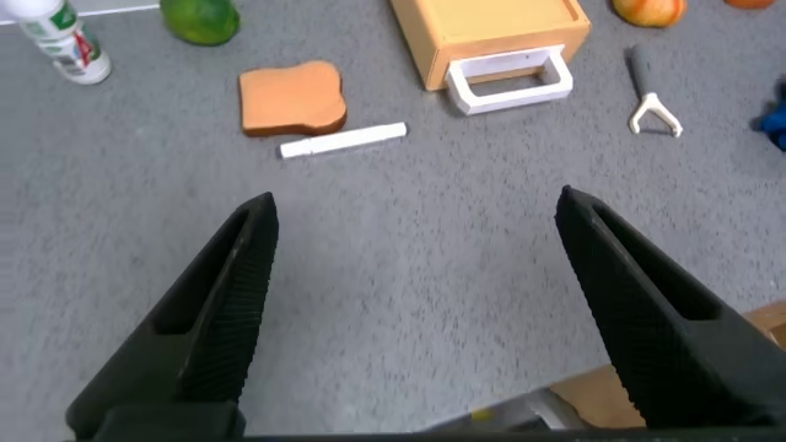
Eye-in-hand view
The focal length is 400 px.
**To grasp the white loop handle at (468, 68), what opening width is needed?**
Around 6.4 centimeters across.

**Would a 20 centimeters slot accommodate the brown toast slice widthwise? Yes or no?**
Yes

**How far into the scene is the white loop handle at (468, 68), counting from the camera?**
The depth is 46.0 centimeters.

